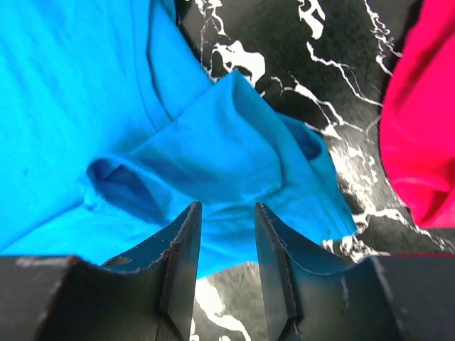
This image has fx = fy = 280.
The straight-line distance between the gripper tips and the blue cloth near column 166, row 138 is 9.0 cm.
